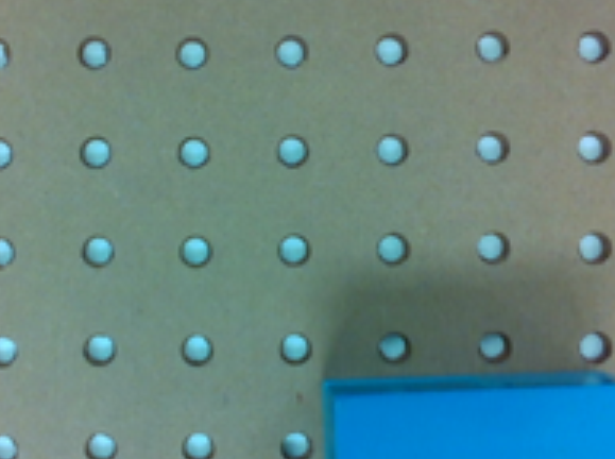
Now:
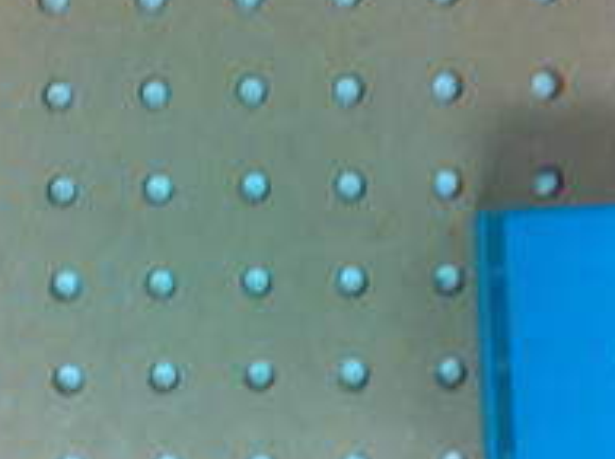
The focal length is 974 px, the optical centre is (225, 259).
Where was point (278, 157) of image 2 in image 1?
[123, 319]
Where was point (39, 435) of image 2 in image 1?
out of view
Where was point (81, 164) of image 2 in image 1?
out of view
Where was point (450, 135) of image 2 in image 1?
[298, 299]
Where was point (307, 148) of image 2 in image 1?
[152, 310]
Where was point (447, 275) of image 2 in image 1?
[296, 441]
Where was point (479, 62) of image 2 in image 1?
[326, 225]
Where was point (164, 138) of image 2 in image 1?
[4, 299]
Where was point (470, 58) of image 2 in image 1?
[316, 222]
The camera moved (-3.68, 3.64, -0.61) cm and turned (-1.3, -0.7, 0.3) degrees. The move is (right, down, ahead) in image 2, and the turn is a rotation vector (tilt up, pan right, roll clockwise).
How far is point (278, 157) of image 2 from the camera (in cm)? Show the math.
In image 1: (123, 319)
Lens distortion: small
With the camera's turn undone = (123, 319) rotated by (1.3, 0.7, -0.3) degrees = (135, 297)
Disparity in x = 135 - 278 = -143 px
Pixels from centre = 135 - 225 = -90 px
Depth = (focal length × move right - pixels from centre × move ahead) / disparity = (974 × (-3.68) - (-90) × (-0.61)) / (-143) = (-3584.32 - 54.9) / (-143) = -3639.22 / (-143) = 25.4 cm
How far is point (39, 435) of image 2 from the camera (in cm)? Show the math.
In image 1: out of view, so can't triangulate
Estimated depth ≈ 26.0 cm
